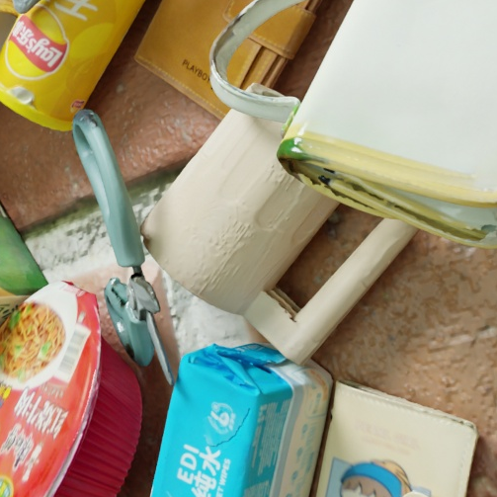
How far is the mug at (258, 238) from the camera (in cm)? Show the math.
Edges: (183, 168), (358, 302)
Real size parallel to the image plane ≈ 12.2 cm
Size in the image = √((358 − 183)² + (302 − 168)²) = 220 px
Focal length ≈ 910 px
Depth = focal length × real size / size in the image = 910 × 12.2 / 220 = 50.5 cm
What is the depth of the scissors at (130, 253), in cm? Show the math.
Edges: (81, 110), (148, 363)
Real size parallel to the image plane ≈ 15.4 cm
Size in the image = √((148 − 81)² + (363 − 110)²) = 262 px
Depth = focal length × real size / size in the image = 910 × 15.4 / 262 = 53.5 cm
